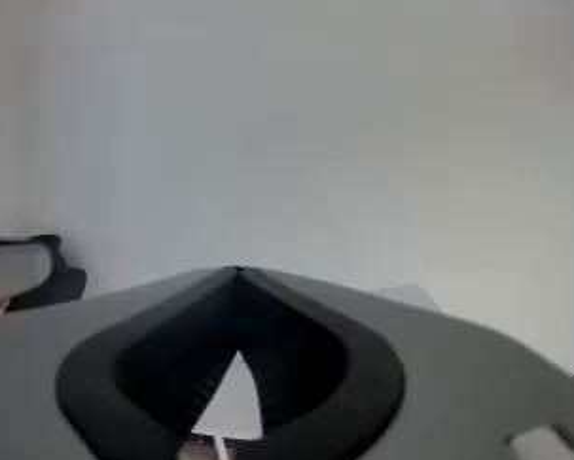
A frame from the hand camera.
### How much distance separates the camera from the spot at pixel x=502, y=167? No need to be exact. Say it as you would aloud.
thirty-five inches

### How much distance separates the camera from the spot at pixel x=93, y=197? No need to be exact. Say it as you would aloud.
forty-two inches

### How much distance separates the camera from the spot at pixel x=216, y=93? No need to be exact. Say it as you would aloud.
thirty-seven inches

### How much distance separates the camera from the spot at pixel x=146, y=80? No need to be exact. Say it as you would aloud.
thirty-seven inches

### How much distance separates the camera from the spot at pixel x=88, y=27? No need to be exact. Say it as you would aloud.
thirty-six inches

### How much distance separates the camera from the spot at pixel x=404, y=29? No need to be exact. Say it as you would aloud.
thirty-three inches

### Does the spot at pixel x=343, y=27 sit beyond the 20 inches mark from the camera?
yes

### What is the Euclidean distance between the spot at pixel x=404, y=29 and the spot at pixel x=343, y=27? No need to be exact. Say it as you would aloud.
nine inches

